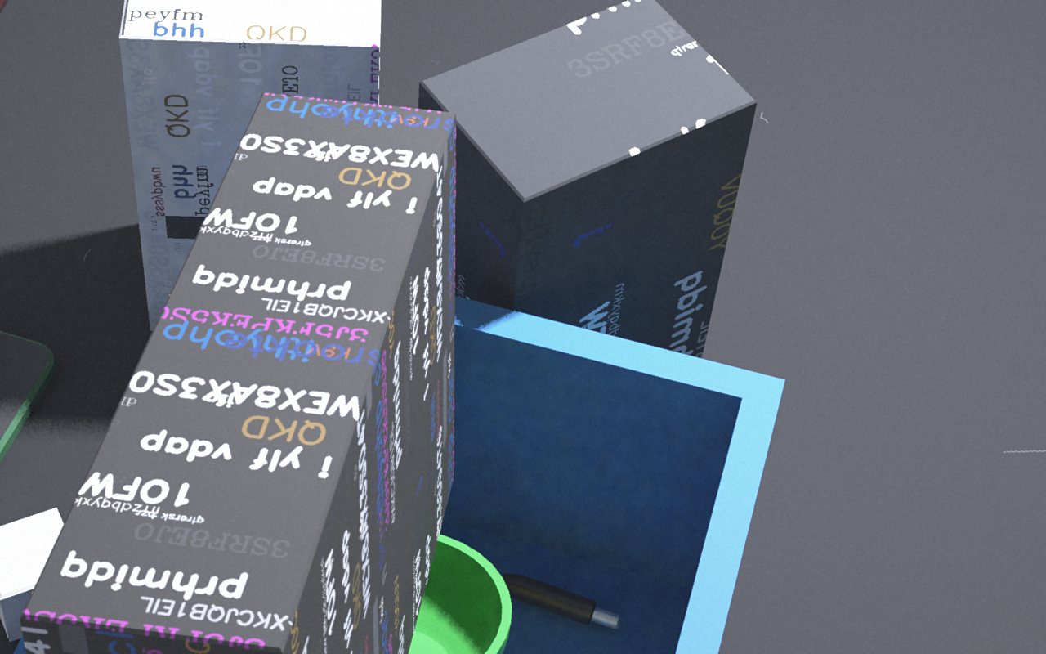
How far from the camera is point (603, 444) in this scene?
28.35 inches

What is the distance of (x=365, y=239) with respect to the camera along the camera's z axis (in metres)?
0.552

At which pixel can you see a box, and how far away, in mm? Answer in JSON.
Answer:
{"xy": [597, 175], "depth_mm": 685}

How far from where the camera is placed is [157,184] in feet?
2.530

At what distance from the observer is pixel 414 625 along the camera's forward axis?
64.1cm

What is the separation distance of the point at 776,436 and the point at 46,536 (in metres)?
0.291

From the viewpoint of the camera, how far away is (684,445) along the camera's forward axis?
0.709 m

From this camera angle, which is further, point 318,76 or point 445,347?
point 318,76

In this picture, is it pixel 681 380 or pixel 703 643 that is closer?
pixel 703 643

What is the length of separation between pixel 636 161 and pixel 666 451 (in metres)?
0.103

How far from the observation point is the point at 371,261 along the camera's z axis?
1.787ft

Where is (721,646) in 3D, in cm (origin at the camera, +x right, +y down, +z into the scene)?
(7.4, 11.9, 75.8)

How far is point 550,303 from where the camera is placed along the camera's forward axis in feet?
2.374

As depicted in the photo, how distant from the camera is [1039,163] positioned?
3.081 feet

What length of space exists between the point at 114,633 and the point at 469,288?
1.031ft

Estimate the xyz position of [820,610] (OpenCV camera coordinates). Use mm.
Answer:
(113, 107, 772)

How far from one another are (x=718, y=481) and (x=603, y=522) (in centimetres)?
5.7

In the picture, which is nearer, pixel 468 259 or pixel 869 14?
pixel 468 259
